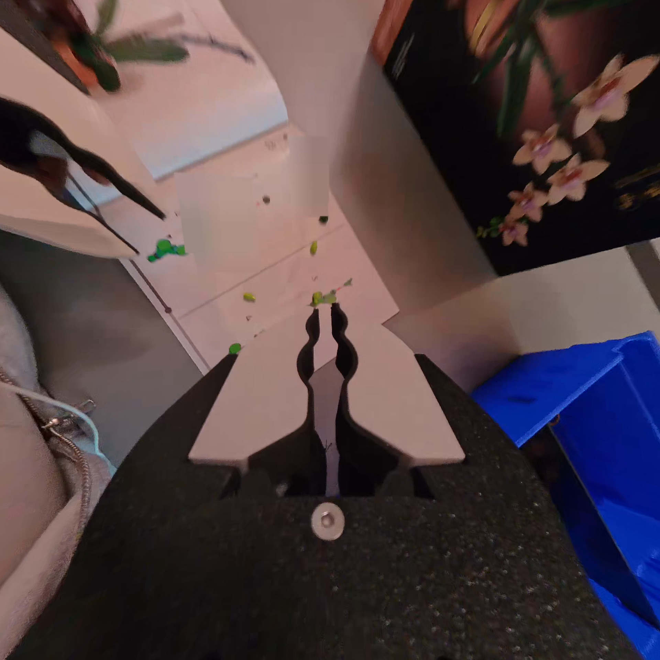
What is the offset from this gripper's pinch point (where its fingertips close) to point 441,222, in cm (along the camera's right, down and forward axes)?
(11.5, -9.8, 13.8)

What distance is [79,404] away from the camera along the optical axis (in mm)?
198

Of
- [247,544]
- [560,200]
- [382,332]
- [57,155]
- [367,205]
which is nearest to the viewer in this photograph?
[247,544]

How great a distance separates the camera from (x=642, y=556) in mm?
248

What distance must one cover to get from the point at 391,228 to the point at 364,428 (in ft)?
0.78

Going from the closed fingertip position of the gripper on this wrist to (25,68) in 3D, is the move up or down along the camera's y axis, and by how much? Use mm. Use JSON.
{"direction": "up", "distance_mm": 101}

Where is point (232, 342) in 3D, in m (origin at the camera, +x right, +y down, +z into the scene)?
(-0.080, 0.010, 0.227)

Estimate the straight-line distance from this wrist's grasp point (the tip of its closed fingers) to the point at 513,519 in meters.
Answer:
0.11

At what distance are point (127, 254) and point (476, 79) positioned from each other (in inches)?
10.59

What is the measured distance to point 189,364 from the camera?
0.22 meters

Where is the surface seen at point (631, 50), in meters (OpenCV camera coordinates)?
(0.157, -0.145, 0.144)

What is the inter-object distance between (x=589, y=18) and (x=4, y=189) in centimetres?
29.7

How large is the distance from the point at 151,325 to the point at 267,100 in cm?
20.8

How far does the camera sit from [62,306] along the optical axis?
7.78 inches

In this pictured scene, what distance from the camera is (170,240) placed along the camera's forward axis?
216 mm

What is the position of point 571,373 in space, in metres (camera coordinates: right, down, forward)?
(0.185, 0.033, 0.212)

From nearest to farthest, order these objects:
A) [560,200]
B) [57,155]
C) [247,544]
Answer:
[247,544], [57,155], [560,200]

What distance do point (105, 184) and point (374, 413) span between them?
22.4cm

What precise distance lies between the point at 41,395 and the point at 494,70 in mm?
380

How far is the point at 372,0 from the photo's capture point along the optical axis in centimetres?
26.8

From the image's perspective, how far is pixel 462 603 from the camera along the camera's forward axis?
0.133ft

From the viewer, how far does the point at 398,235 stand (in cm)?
26.9

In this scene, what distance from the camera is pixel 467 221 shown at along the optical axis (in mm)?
287

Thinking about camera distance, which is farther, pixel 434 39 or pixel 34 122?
pixel 434 39

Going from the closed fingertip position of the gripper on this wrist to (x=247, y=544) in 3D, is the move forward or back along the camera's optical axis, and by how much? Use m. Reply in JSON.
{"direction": "back", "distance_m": 0.097}

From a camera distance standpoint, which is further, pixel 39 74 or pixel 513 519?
pixel 39 74

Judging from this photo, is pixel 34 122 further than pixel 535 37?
No
